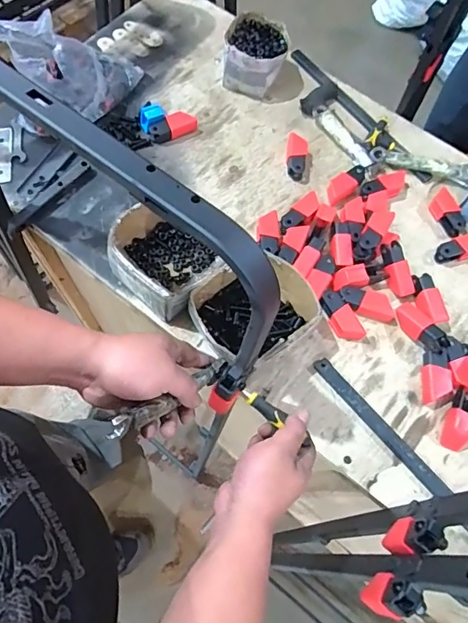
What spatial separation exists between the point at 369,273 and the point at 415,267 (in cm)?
9.7

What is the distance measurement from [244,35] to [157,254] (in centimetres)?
47.7

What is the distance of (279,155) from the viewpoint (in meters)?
0.845

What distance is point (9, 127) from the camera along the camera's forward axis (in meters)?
0.806

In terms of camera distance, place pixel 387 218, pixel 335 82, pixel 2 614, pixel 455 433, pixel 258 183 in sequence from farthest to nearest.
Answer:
pixel 335 82 > pixel 258 183 > pixel 387 218 > pixel 455 433 > pixel 2 614

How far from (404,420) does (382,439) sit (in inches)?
1.75

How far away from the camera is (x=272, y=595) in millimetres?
1463

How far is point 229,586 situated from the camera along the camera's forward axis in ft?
1.177

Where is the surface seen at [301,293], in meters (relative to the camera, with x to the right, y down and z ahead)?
(0.099, -0.027, 0.671)

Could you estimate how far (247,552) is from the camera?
0.380 m

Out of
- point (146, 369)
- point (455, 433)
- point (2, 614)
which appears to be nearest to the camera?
point (2, 614)

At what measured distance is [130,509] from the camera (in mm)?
1277

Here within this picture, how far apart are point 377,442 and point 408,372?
0.392 feet

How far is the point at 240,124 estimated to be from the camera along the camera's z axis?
2.841 feet

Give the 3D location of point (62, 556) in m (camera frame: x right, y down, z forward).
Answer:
(-0.114, 0.163, 0.294)

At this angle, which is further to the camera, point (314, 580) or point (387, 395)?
point (314, 580)

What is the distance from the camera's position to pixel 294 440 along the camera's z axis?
1.483 feet

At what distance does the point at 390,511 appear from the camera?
1.967ft

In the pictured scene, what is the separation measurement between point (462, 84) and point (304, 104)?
1.864ft

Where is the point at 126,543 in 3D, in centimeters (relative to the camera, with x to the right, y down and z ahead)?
(-29.0, 62.3, 119.9)

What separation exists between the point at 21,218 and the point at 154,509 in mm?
915

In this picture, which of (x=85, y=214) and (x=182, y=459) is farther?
(x=182, y=459)

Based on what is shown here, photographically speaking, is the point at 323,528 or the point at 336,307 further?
the point at 323,528
